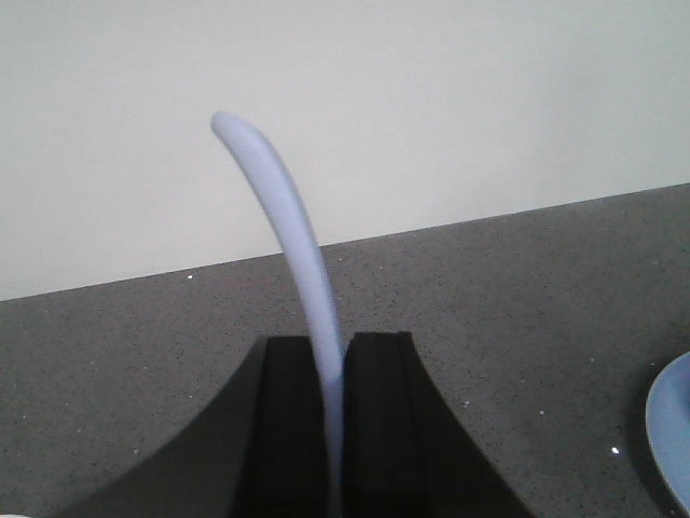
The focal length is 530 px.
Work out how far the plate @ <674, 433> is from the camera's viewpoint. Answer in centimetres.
37.9 cm.
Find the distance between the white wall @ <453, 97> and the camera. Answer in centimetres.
60.1 cm.
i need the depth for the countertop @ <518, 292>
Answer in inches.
22.0 in.
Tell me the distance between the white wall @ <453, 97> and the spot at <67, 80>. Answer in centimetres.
40.5 cm.
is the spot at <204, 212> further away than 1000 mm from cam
No.
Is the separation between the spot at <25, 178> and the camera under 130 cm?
Yes.
